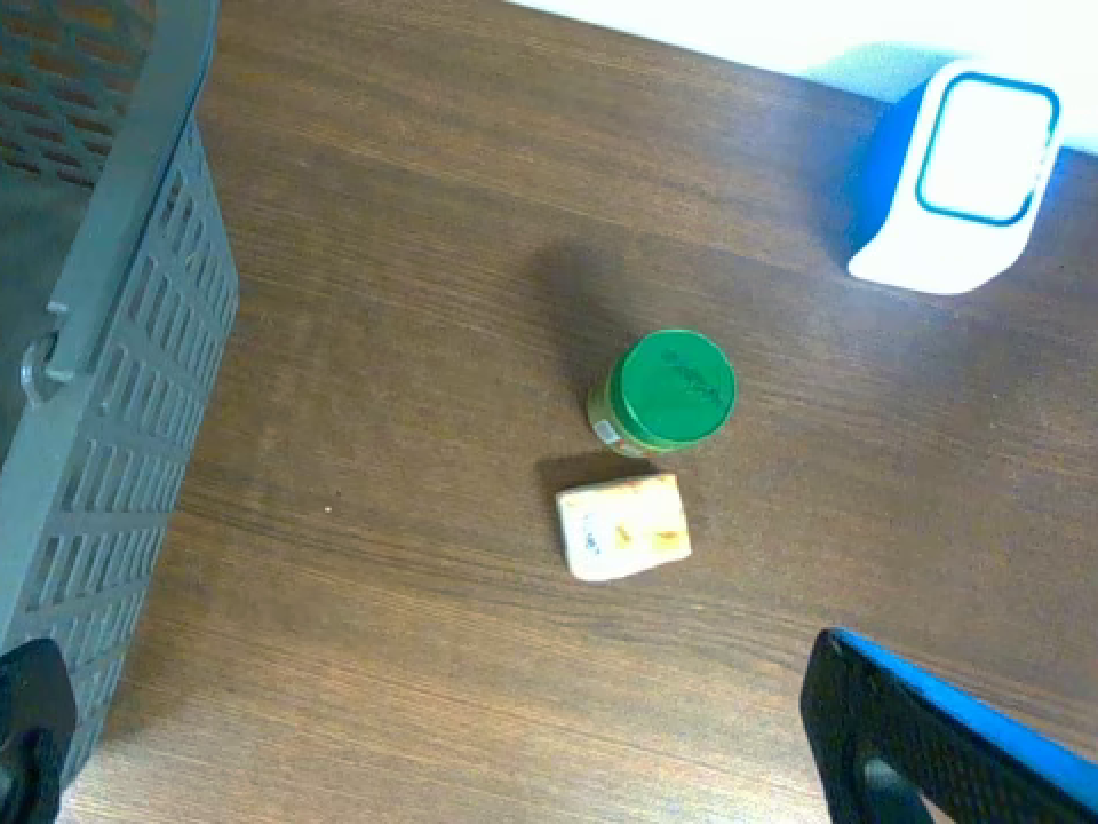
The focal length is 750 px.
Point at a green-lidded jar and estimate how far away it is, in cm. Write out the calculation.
Position in the image: (662, 399)
Edge pixels: (622, 356), (705, 439)
Span in the image = √((705 − 622)² + (439 − 356)²) = 117 px
True span ≈ 6.5 cm
Distance = focal length × true span / span in the image = 750 × 6.5 / 117 = 41.7 cm
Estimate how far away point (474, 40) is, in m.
0.545
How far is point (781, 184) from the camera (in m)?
0.539
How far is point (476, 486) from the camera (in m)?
0.491
